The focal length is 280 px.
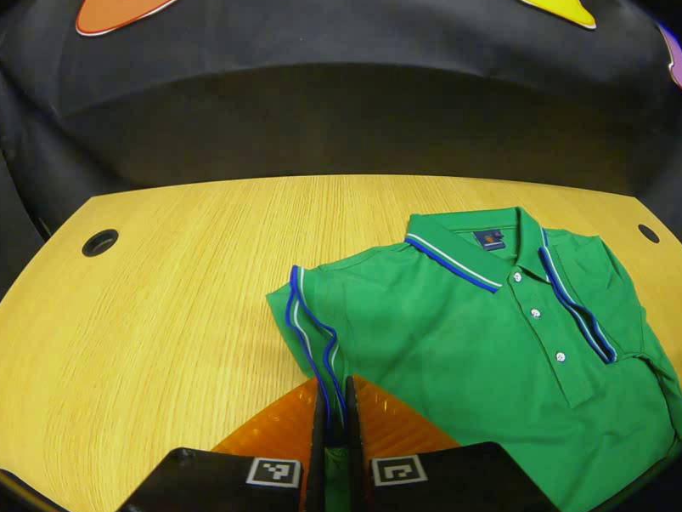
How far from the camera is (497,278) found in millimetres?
206

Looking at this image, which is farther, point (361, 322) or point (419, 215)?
point (419, 215)

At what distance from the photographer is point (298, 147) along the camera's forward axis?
30.6 centimetres

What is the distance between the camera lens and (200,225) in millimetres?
292

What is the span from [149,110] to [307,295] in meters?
0.33

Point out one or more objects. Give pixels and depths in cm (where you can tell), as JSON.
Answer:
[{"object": "wooden table", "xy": [143, 354]}, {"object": "green polo shirt", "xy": [483, 345], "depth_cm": 16.4}]

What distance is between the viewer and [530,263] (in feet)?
0.70

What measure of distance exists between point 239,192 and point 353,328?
0.26 meters

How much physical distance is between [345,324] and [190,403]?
0.14 m

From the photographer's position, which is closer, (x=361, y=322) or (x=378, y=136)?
(x=361, y=322)

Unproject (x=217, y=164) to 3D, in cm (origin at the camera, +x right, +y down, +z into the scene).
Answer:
(-16.8, -13.9, 32.1)

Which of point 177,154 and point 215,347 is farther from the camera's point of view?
point 177,154

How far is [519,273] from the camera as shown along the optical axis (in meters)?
0.21

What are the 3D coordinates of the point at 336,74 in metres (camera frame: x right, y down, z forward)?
(-0.006, -0.220, 0.230)

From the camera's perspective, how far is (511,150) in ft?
1.00

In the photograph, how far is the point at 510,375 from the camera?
0.478 feet

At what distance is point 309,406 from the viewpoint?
0.10 m

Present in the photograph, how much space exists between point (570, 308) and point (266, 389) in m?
0.27
